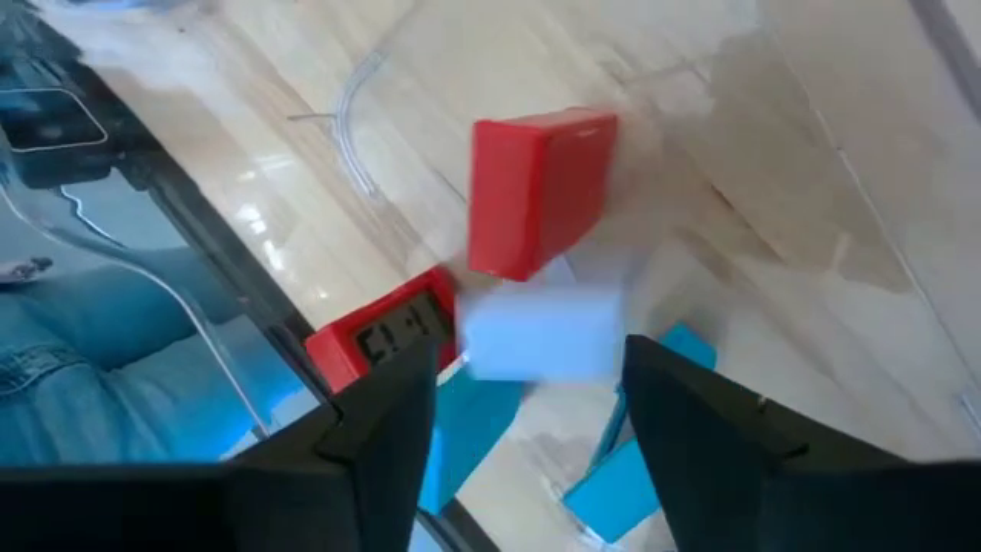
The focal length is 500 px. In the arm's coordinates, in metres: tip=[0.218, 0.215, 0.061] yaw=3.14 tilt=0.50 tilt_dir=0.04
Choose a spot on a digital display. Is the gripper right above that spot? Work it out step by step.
Digital display: at (417, 319)
Spot straight below the gripper: (621, 259)
Offset right in the image ≈ -0.067 m
Offset up in the image ≈ -0.027 m
Image right, in the arm's axes = (cos(yaw), sin(yaw)) = (cos(3.14), sin(3.14)) = (-1.000, 0.002)
Image up, in the arm's axes = (-sin(yaw), cos(yaw)) = (-0.002, -1.000)
Move = offset right · image right + offset up · image up = -0.067 · (-1.000, 0.002) + (-0.027) · (-0.002, -1.000) = (0.067, 0.027) m
New position = tip + move = (0.218, 0.215) + (0.067, 0.027) = (0.285, 0.242) m
Length of the move = √(0.067² + 0.027²) = 0.072 m
Lined up (within 0.02 m)? 0.072 ≥ 0.02, so no
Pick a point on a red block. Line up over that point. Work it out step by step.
Red block: at (543, 154)
Spot straight below the gripper: (621, 259)
Offset right in the image ≈ -0.005 m
Offset up in the image ≈ 0.042 m
Image right, in the arm's axes = (cos(yaw), sin(yaw)) = (cos(3.14), sin(3.14)) = (-1.000, 0.002)
Image up, in the arm's axes = (-sin(yaw), cos(yaw)) = (-0.002, -1.000)
Move = offset right · image right + offset up · image up = -0.005 · (-1.000, 0.002) + 0.042 · (-0.002, -1.000) = (0.005, -0.042) m
New position = tip + move = (0.218, 0.215) + (0.005, -0.042) = (0.223, 0.173) m
Length of the move = √(0.005² + (-0.042)²) = 0.042 m
Lined up to begin with (within 0.02 m)? 0.042 ≥ 0.02, so no
